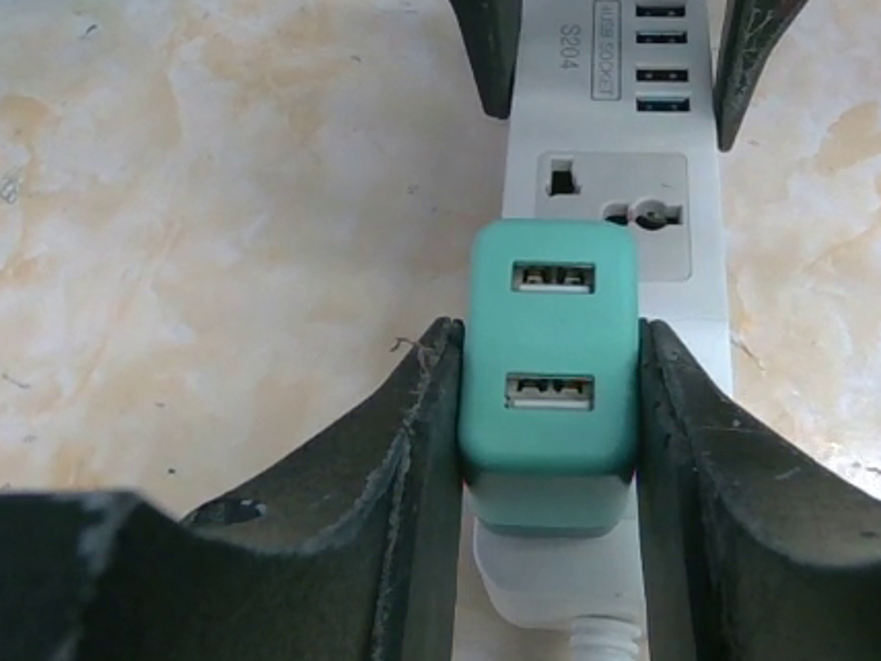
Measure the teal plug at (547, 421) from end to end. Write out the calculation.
True size: about 4.9 cm
Endpoints: (544, 533), (555, 220)
Apparent size = sqrt((555 - 544)^2 + (533 - 220)^2) = 313 px
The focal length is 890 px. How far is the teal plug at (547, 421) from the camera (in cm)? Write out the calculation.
Depth = focal length * true size / apparent size = 890 * 4.9 / 313 = 13.9 cm
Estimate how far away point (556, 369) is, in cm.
12.6
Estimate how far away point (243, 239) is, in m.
0.232
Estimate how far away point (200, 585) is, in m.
0.039
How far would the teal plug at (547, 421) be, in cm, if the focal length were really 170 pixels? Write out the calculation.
Depth = focal length * true size / apparent size = 170 * 4.9 / 313 = 2.7 cm
